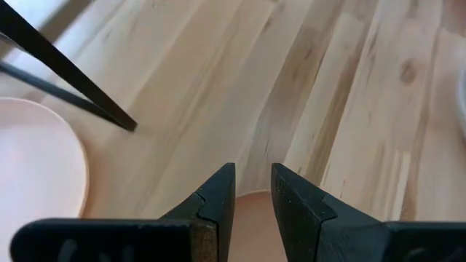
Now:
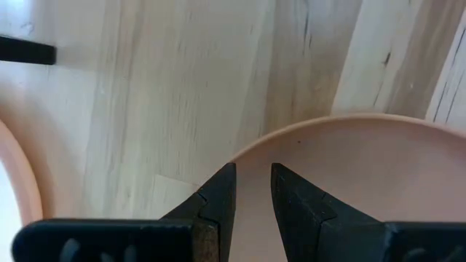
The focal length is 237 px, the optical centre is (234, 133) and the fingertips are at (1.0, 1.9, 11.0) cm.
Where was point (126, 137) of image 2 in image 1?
[159, 183]
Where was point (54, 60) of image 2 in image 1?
[133, 130]
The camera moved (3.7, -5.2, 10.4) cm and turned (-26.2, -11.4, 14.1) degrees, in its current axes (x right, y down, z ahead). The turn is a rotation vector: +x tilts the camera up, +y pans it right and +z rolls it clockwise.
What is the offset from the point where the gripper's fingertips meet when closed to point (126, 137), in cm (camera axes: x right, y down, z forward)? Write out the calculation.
Same point in image 1: (159, 183)
Lens distortion: small
With the camera's turn undone = (159, 183) rotated by (26.2, 11.4, -14.1) degrees = (209, 84)
Disparity in x = 209 - 126 = 83 px
Pixels from centre = 209 - 234 = -25 px
Depth = (focal length · move right - pixels from centre · move ahead) / disparity = (237 · 3.7 - (-25) · 10.4) / 83 = (876.9 - (-260)) / 83 = 1136.9 / 83 = 13.7 cm
Right of the camera = (x - centre x) · depth / focal length = (126 - 234) · 13.7 / 237 = -6.2 cm
Down from the camera = (y - centre y) · depth / focal length = (137 - 133) · 13.7 / 237 = 0.2 cm
From the fingertips = (right, down, depth) - fingertips = (-6.2, 0.2, 13.7) - (1.0, 1.9, 11.0) = (-7.2, -1.7, 2.7) cm
Would closing now pinch that exact spot? no
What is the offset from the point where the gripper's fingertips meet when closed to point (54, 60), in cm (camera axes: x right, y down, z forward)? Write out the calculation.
Same point in image 1: (133, 130)
Lens distortion: small
With the camera's turn undone = (133, 130) rotated by (26.2, 11.4, -14.1) degrees = (167, 39)
Disparity in x = 167 - 54 = 113 px
Pixels from centre = 167 - 234 = -67 px
Depth = (focal length · move right - pixels from centre · move ahead) / disparity = (237 · 3.7 - (-67) · 10.4) / 113 = (876.9 - (-696.8)) / 113 = 1573.7 / 113 = 13.9 cm
Right of the camera = (x - centre x) · depth / focal length = (54 - 234) · 13.9 / 237 = -10.6 cm
Down from the camera = (y - centre y) · depth / focal length = (60 - 133) · 13.9 / 237 = -4.3 cm
From the fingertips = (right, down, depth) - fingertips = (-10.6, -4.3, 13.9) - (1.0, 1.9, 11.0) = (-11.6, -6.2, 2.9) cm
Would closing now pinch that exact spot? no
